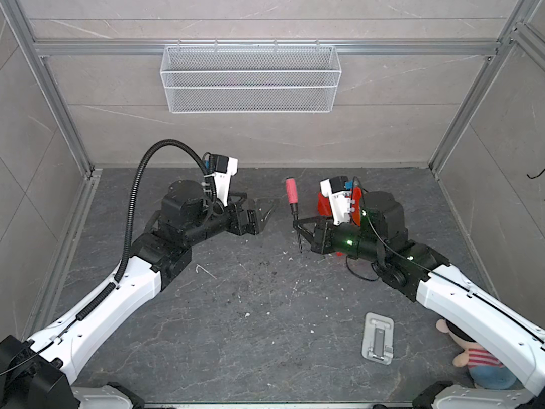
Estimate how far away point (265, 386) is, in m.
0.804
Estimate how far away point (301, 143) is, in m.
1.201
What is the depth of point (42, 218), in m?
1.018
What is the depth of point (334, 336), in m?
0.873
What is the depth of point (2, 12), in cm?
84.9
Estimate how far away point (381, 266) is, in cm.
58.7
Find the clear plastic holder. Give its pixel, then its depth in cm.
(377, 343), 84.8 cm
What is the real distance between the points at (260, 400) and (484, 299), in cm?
50.9
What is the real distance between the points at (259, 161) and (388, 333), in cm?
66.9
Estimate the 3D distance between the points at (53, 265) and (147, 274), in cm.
67.8
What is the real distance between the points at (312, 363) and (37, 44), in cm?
102.3
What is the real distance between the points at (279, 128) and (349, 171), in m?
0.286
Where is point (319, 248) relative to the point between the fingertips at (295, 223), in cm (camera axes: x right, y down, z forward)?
3.1, 3.9, -9.5
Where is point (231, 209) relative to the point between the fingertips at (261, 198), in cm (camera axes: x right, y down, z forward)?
-5.8, 1.9, -8.9
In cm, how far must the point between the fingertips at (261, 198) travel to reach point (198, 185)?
18.4
